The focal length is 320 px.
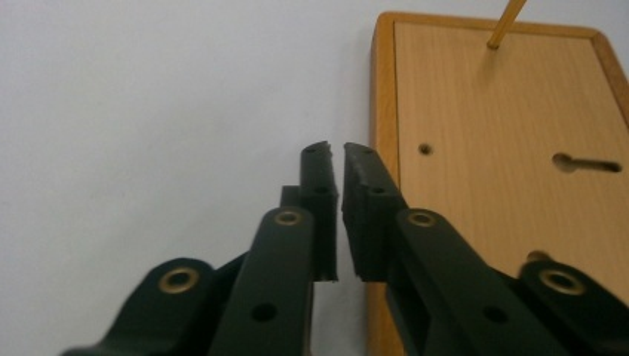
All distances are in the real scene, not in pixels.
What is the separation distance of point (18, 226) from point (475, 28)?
0.239 metres

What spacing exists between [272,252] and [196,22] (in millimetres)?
181

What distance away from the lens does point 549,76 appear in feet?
0.527

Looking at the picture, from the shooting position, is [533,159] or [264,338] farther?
[533,159]

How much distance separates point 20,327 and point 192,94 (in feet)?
0.394

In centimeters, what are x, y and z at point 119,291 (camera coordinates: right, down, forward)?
(-7.7, 4.4, 12.5)

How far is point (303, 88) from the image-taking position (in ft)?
0.570

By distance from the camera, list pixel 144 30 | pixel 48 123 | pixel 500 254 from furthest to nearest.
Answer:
pixel 144 30 → pixel 48 123 → pixel 500 254

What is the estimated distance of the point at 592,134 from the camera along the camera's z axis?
141 millimetres

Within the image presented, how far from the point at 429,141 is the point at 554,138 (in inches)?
2.17

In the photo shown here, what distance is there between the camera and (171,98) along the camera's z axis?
0.168m

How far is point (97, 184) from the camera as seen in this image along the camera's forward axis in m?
0.145

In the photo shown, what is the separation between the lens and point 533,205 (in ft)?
0.402

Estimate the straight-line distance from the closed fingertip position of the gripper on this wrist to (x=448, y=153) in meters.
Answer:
0.054

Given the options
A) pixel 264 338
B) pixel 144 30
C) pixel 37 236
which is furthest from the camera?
pixel 144 30

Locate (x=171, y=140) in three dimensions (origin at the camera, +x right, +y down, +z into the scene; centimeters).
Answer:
(-7.0, -1.9, 15.7)

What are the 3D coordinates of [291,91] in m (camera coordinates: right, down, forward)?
(-0.012, -0.047, 0.173)

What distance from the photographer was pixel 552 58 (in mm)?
166

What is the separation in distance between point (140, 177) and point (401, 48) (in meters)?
0.144

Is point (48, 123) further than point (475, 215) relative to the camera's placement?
Yes

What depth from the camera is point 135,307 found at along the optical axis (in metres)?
0.054

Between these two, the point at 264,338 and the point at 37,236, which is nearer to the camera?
the point at 264,338

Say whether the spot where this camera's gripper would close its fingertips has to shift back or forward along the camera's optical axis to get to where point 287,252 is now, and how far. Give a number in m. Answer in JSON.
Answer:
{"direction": "back", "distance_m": 0.048}

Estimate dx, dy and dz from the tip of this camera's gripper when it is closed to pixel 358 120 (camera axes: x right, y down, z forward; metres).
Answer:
(0.012, -0.031, 0.054)

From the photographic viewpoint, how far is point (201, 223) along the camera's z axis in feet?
0.455

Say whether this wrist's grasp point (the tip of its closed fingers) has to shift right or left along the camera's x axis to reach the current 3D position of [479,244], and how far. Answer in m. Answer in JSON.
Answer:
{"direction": "right", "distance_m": 0.049}

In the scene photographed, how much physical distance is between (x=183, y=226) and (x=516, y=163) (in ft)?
0.469
